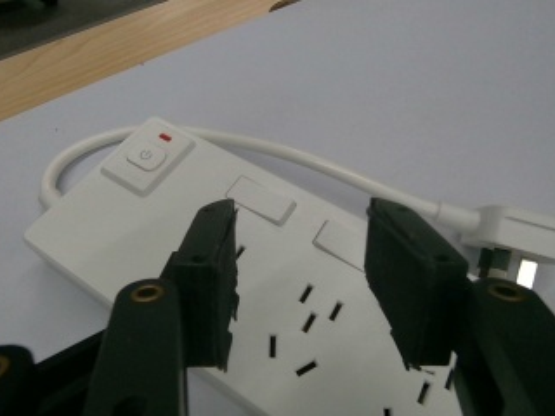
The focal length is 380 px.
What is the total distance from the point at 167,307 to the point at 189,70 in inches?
8.57

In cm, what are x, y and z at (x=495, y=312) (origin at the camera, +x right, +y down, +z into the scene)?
(3.7, 1.8, 6.6)

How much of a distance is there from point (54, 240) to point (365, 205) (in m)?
0.146

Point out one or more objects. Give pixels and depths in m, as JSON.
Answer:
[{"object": "white plug", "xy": [528, 236], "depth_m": 0.153}]

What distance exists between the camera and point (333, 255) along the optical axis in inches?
6.01

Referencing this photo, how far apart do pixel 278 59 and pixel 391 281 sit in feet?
0.682

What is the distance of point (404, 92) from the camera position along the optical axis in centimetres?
24.5

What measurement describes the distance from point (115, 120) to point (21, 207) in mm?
71

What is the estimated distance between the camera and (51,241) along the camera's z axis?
15.2cm

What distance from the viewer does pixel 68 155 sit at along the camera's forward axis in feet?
0.648

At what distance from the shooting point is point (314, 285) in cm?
14.6

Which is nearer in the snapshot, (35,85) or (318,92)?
(318,92)

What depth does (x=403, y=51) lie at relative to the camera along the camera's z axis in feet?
0.876

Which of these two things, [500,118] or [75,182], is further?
[500,118]

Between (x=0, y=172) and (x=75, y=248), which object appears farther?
(x=0, y=172)

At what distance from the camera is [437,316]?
7.5 cm

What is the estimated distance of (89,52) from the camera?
0.951ft

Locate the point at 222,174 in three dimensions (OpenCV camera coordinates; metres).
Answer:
(-0.025, -0.016, 0.173)
